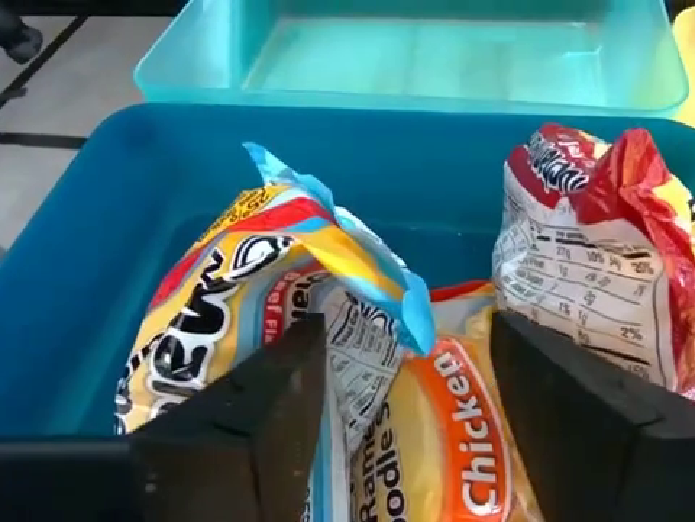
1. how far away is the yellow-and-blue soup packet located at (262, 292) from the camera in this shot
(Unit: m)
I'd estimate 0.099 meters.
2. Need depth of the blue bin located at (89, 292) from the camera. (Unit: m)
Depth: 0.219 meters.
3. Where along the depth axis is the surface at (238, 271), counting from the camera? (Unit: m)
Looks like 0.097 meters.
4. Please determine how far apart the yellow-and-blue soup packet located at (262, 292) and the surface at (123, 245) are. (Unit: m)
Approximately 0.164 meters.
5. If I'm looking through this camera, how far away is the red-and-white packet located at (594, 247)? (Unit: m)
0.101 meters, roughly.
